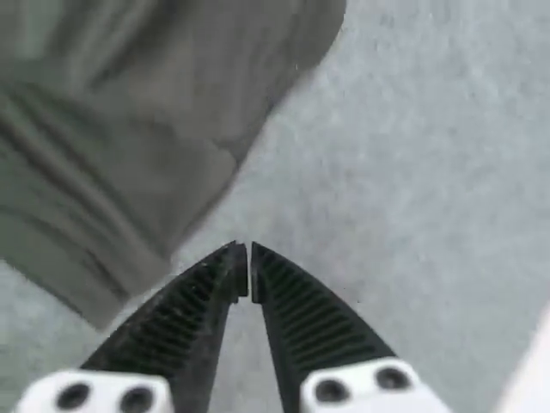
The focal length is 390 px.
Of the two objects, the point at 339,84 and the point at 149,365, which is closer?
the point at 149,365

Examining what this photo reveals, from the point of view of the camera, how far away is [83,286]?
0.196 meters

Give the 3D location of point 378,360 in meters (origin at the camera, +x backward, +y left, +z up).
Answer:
(-0.080, -0.022, -0.032)

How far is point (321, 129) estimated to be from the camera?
24.9 cm

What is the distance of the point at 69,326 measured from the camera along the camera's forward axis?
19.5cm

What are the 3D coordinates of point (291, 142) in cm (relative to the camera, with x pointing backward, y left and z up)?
(-24.0, -1.3, 3.6)

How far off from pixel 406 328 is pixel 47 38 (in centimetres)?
30.9

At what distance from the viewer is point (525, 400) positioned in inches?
17.20

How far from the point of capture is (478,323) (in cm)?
36.7

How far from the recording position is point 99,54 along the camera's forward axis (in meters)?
0.182

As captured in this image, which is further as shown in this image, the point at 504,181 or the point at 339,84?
the point at 504,181

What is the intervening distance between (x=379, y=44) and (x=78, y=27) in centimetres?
18.2

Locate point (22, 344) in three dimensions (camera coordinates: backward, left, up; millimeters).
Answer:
(-186, 118, -68)

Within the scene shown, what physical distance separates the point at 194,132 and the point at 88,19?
2.74 inches

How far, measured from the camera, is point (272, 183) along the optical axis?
0.781ft

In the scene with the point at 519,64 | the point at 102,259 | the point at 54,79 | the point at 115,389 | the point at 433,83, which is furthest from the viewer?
the point at 519,64

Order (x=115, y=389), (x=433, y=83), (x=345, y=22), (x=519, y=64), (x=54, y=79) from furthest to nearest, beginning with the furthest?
(x=519, y=64) → (x=433, y=83) → (x=345, y=22) → (x=54, y=79) → (x=115, y=389)

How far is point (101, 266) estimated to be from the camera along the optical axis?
0.650ft

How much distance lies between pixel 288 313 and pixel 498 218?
0.330m

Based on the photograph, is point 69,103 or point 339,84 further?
point 339,84

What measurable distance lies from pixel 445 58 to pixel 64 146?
265 millimetres

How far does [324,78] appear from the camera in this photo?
0.244 m

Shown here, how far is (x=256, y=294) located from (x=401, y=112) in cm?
21.0
